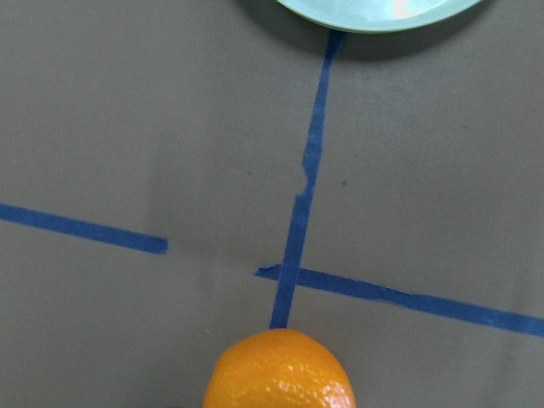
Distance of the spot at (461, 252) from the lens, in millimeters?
Its depth is about 217 millimeters.
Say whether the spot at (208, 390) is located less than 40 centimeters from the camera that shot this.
yes
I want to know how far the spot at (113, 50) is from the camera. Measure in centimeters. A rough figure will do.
24 centimeters from the camera.
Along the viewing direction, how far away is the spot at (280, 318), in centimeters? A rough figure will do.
About 22 centimeters from the camera.
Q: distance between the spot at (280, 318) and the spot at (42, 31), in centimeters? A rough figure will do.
Estimated: 23 centimeters.
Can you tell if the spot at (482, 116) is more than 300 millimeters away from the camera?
no
